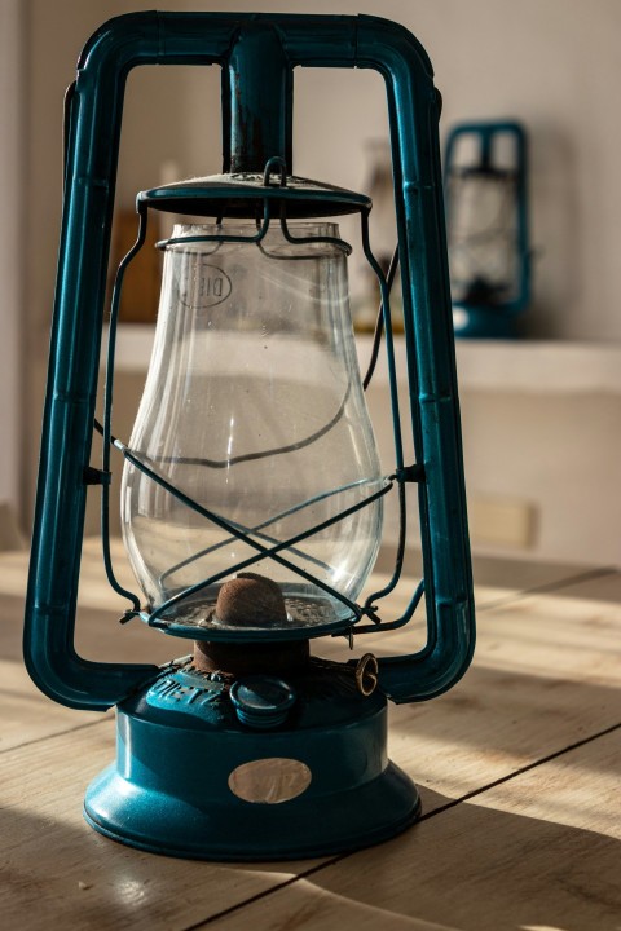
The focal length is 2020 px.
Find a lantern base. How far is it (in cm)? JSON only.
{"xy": [252, 775], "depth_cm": 81.0}
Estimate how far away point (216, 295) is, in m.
0.833
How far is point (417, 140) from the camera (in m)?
0.838
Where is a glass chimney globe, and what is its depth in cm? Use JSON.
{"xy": [254, 431], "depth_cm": 82.6}
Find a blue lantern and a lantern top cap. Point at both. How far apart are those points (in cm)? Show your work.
Blue lantern: at (251, 459), depth ≈ 82.6 cm
Lantern top cap: at (254, 197), depth ≈ 78.9 cm
Gap across the image ≈ 10.3 cm
Depth gap = 82.6 − 78.9 = 3.7 cm
Total distance = √(gap across the image² + depth gap²) = √(10.3² + 3.7²) = 10.9 cm
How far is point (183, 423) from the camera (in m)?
0.830
